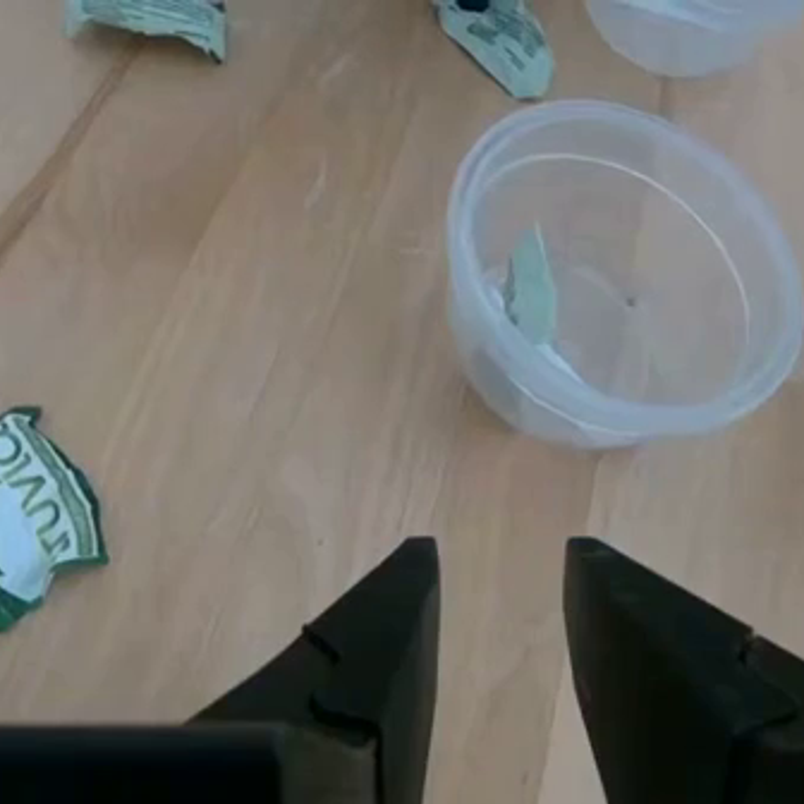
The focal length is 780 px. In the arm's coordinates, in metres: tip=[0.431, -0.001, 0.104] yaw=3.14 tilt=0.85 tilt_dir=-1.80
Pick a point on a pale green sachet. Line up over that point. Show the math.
Pale green sachet: at (501, 34)
Spot straight below the gripper: (362, 683)
Offset right in the image ≈ 0.044 m
Offset up in the image ≈ 0.246 m
Image right, in the arm's axes = (cos(yaw), sin(yaw)) = (cos(3.14), sin(3.14)) = (-1.000, 0.002)
Image up, in the arm's axes = (-sin(yaw), cos(yaw)) = (-0.002, -1.000)
Move = offset right × image right + offset up × image up = 0.044 × (-1.000, 0.002) + 0.246 × (-0.002, -1.000) = (-0.044, -0.246) m
Target = tip + move = (0.431, -0.001) + (-0.044, -0.246) = (0.387, -0.247) m
Length of the move = √((-0.044)² + (-0.246)²) = 0.250 m
Lined up before moving (within 0.02 m)? 0.250 ≥ 0.02, so no
